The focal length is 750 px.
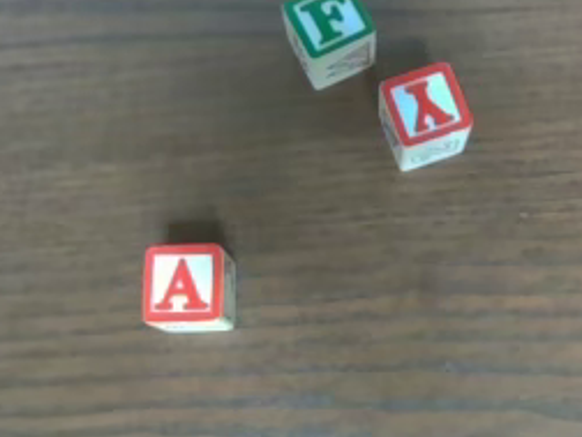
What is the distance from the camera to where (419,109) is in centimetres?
30.3

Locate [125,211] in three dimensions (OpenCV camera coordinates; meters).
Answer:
(-0.071, -0.002, 0.338)

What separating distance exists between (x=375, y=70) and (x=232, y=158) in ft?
0.25

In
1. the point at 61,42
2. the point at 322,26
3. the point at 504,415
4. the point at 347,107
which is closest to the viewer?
the point at 504,415

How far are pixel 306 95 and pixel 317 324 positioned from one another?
103mm

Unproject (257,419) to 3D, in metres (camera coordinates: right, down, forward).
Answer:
(-0.013, 0.083, 0.308)

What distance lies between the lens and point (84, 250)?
0.34m

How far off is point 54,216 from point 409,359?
166 mm

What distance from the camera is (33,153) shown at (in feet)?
1.15

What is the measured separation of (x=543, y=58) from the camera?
337mm

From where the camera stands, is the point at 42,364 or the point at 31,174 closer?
the point at 42,364

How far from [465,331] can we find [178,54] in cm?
17.9

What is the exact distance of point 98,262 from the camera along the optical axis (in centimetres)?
33.3

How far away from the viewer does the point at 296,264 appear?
32.4cm

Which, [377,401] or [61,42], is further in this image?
[61,42]

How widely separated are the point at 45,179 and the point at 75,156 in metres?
0.02

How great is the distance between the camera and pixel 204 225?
33.3 centimetres

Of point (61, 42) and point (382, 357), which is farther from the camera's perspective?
point (61, 42)

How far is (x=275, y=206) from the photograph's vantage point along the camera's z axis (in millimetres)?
331

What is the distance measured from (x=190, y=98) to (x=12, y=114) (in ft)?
0.26

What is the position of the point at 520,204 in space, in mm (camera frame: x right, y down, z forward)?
(101, -6, 320)

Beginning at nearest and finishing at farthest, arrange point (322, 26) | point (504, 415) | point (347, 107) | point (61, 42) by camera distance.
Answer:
point (504, 415) → point (322, 26) → point (347, 107) → point (61, 42)

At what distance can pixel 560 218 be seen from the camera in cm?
31.7
